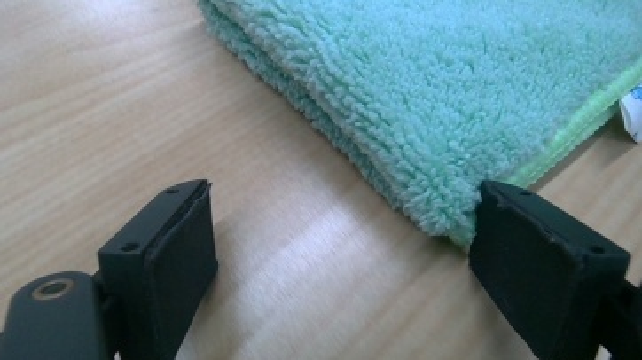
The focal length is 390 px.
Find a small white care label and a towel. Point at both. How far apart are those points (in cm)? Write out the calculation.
Small white care label: at (635, 103), depth ≈ 11.8 cm
Towel: at (456, 91), depth ≈ 9.8 cm
Gap across the image ≈ 6.3 cm
Depth gap = 11.8 − 9.8 = 2.0 cm
Total distance = √(gap across the image² + depth gap²) = √(6.3² + 2.0²) = 6.6 cm
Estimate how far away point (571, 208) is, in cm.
11.2
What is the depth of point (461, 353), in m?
0.095
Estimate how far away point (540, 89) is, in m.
0.102
